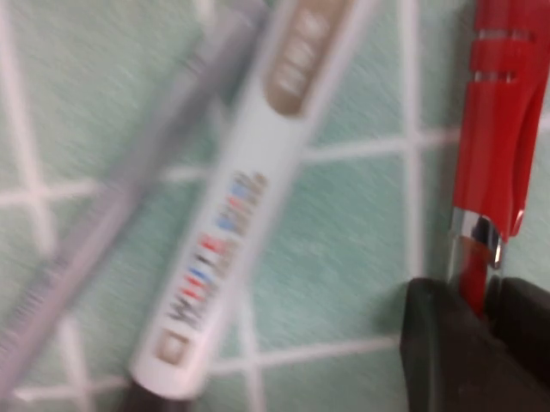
The red barrel seen at (498, 129) and the point at (436, 361): which is further from the camera?
red barrel seen at (498, 129)
Give me the depth of the point at (444, 31). Measure in meters.
0.104
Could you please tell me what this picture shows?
It shows a close-up of several pens or markers lying on a green surface with a pale grid pattern, with dark gripper fingers at the lower right.
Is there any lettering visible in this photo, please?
Yes, there is.
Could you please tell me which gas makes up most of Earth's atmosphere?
Nitrogen.
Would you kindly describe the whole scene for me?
A slim grey pen-like object, a white marker with colourful lettering and a red pen-like object lie on a green surface crossed by pale lines. Dark gripper fingers are at the lower right, by the end of the red object. The image is somewhat blurry, especially on the left.
